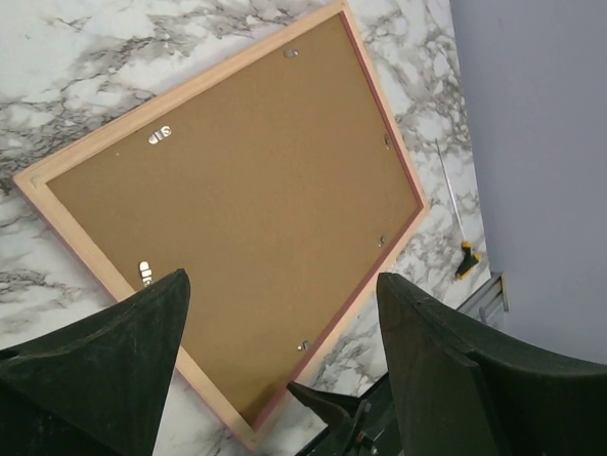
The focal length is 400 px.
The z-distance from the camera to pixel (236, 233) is 41.0 centimetres.
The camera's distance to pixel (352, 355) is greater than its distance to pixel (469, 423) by 47.1 centimetres.
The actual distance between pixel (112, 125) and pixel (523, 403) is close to 34.3 centimetres.
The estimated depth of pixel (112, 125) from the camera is 32.3 centimetres.
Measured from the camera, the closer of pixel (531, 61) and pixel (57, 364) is pixel (57, 364).
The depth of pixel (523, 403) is 5.4 centimetres.
